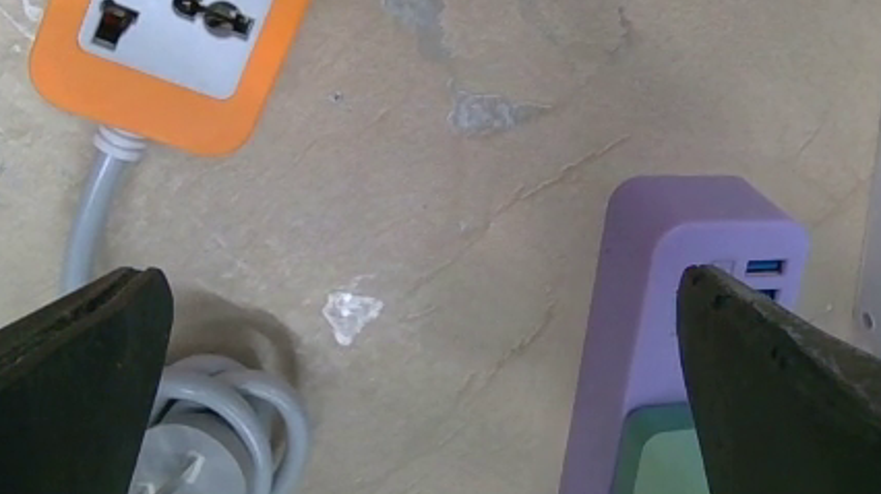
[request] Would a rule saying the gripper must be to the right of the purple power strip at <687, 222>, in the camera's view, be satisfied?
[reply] no
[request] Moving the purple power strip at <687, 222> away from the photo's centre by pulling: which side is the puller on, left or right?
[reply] right
